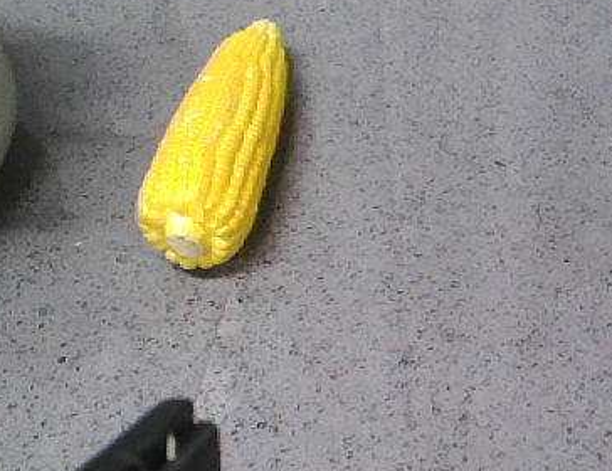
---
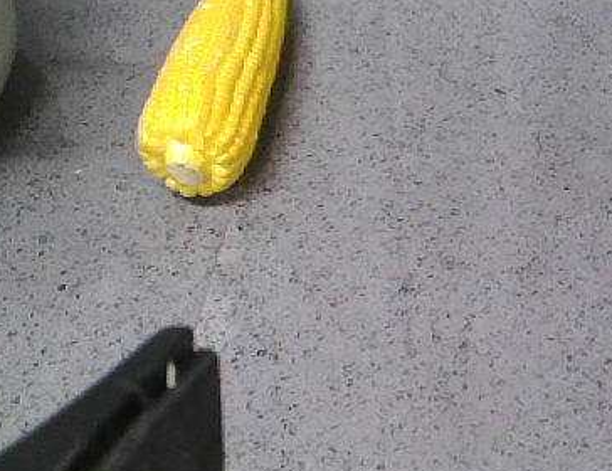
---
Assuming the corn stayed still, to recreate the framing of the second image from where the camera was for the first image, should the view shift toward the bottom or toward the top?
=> toward the bottom
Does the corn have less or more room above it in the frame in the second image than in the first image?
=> less
